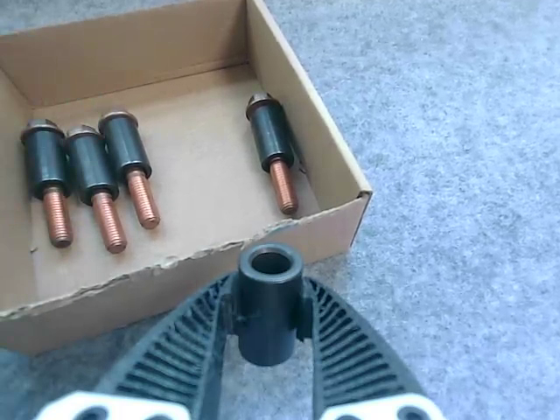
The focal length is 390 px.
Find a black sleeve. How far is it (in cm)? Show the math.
Position in the image: (267, 306)
Edge pixels: (268, 243), (268, 366)
Apparent span = 366 - 243 = 123 px
Physical span ≈ 3.9 cm
Distance = focal length × physical span / apparent span = 390 × 3.9 / 123 = 12.4 cm
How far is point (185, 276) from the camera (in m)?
0.15
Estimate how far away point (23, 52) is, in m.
0.21
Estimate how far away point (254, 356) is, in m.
0.12
